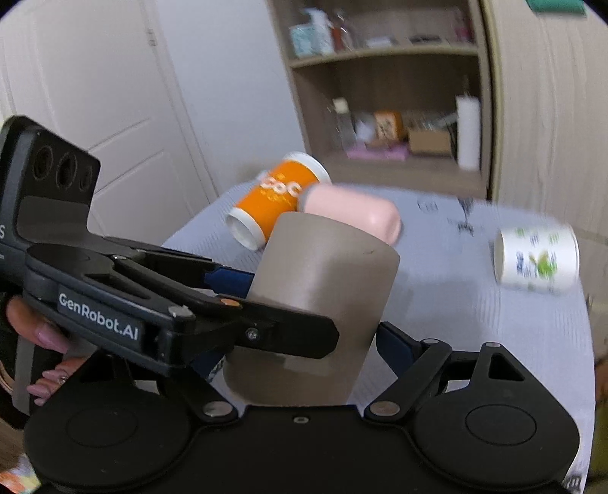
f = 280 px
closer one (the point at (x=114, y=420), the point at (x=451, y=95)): the point at (x=114, y=420)
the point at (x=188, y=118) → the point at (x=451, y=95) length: 1290 millimetres
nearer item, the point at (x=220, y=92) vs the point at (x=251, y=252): the point at (x=251, y=252)
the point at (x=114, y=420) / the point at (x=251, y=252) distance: 341 millimetres
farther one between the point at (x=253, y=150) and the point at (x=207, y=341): the point at (x=253, y=150)
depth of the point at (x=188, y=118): 1323 millimetres
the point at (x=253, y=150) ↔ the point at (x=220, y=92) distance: 358 millimetres
